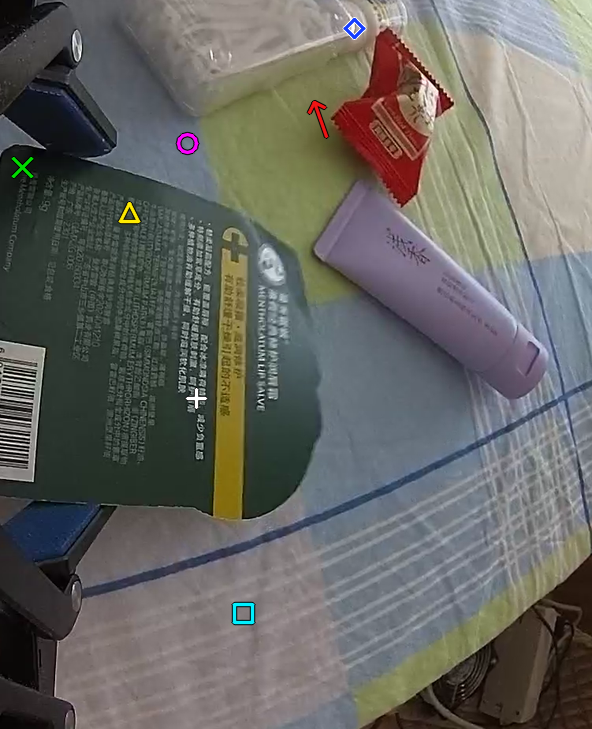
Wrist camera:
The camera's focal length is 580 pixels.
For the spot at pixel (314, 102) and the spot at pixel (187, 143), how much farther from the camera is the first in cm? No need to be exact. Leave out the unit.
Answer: 4
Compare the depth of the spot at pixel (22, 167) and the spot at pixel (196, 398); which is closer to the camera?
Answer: spot at pixel (22, 167)
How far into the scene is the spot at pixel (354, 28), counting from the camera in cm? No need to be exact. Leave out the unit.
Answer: 23
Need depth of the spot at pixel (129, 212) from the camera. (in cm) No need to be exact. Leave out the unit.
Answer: 14
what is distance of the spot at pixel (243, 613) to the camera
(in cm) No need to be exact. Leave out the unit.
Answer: 19
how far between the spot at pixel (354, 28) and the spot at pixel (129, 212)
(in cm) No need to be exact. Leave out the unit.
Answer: 16
